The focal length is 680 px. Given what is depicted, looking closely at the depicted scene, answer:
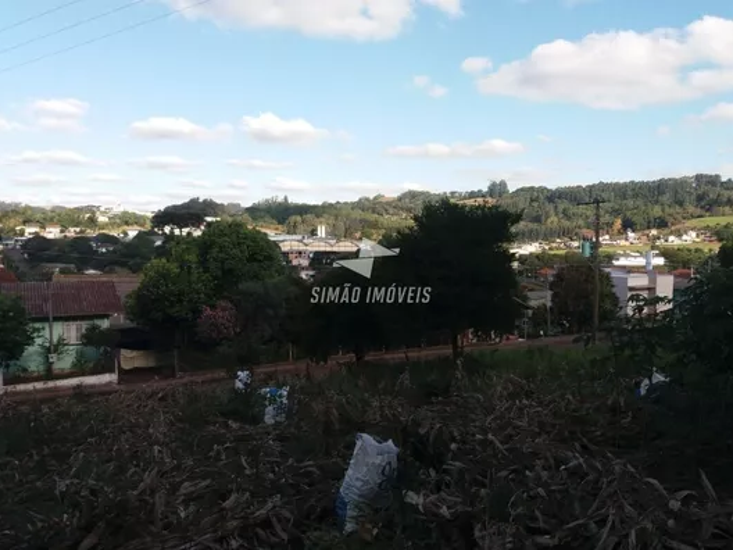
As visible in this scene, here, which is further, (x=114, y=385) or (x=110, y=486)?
(x=114, y=385)

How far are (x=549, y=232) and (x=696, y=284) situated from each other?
63676mm

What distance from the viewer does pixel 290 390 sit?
6727 mm

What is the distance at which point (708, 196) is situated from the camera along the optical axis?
2659 inches

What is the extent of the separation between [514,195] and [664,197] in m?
16.1

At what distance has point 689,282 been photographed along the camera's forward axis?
138 inches

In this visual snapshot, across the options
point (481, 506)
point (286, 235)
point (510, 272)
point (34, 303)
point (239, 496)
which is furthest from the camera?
point (286, 235)

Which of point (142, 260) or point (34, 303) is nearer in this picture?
point (34, 303)

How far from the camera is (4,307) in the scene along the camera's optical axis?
806 inches

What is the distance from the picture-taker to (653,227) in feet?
208

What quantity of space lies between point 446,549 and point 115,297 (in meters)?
24.4

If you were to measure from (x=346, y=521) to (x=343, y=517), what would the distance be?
0.19 feet

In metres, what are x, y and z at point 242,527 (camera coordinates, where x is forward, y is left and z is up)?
(3.19, 0.58, -1.18)

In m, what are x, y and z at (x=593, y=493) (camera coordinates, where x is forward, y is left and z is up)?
(2.86, -0.96, -0.92)

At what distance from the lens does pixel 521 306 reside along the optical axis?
1793 cm

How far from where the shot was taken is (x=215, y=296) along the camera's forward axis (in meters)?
26.7

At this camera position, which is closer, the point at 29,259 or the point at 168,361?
the point at 168,361

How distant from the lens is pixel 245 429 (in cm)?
521

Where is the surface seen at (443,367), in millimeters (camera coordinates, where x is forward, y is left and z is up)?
(11219, -1273, -1525)

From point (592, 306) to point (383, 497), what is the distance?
29917 mm

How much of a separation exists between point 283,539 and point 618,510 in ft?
4.91

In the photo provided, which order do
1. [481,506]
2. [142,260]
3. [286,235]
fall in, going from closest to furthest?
[481,506] → [142,260] → [286,235]

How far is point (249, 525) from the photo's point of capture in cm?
322
